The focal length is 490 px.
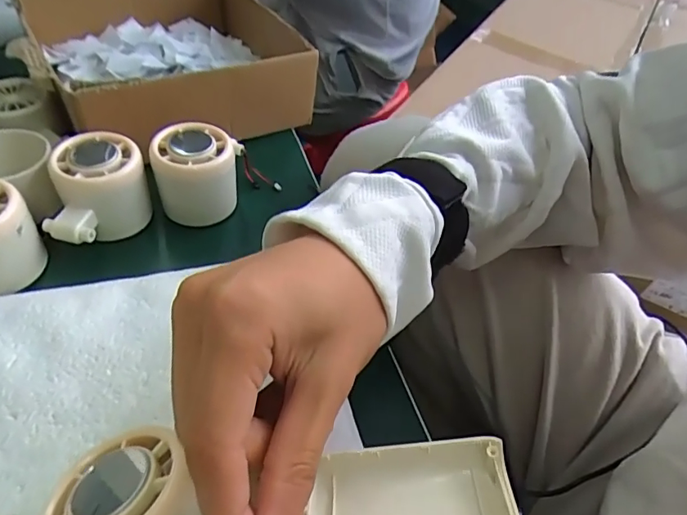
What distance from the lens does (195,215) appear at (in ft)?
1.164

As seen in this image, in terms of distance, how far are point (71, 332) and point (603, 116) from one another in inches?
13.25

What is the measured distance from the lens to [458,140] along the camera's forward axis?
26.0 cm

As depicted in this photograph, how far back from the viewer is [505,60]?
64.1 cm

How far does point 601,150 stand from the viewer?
0.975 feet

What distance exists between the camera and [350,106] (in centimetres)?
92.2

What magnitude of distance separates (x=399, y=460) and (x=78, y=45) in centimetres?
46.8

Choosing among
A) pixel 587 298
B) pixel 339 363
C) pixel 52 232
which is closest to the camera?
pixel 339 363

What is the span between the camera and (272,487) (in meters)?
0.163

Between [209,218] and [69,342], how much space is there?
125 mm

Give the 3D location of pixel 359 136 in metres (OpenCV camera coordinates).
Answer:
(0.012, -0.094, 0.384)

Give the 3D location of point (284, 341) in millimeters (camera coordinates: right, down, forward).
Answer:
(-20, 29, 169)

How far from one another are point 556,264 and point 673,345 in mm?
119

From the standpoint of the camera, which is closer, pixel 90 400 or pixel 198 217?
pixel 90 400

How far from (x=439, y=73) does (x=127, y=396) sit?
495 millimetres

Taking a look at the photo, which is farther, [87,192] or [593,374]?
[593,374]

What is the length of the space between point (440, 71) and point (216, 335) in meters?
0.519

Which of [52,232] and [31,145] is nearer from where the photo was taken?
[52,232]

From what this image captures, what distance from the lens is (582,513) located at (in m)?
0.352

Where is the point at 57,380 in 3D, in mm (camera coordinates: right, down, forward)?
(-153, 66, 264)

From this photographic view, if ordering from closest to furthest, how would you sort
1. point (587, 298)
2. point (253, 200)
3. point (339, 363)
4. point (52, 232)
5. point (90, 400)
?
point (339, 363) < point (90, 400) < point (52, 232) < point (587, 298) < point (253, 200)

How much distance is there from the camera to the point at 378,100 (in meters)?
0.935

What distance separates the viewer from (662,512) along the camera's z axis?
29.5 cm
